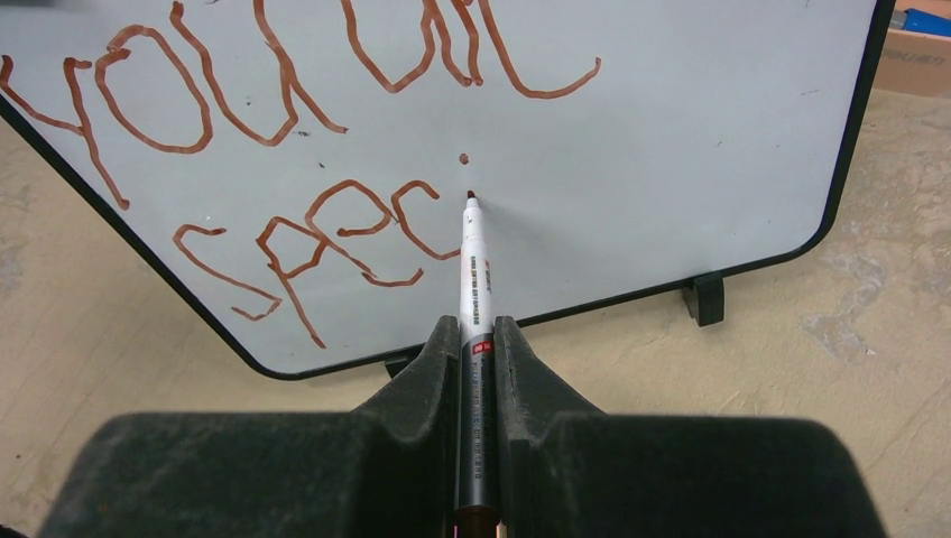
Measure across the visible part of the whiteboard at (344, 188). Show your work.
Physical size ≈ 31.1 cm
Endpoints: (77, 188), (840, 188)
Size in pixels = 840 - 77 = 763 px
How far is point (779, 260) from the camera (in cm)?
23.4
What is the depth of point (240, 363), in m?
0.299
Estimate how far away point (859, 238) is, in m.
0.259
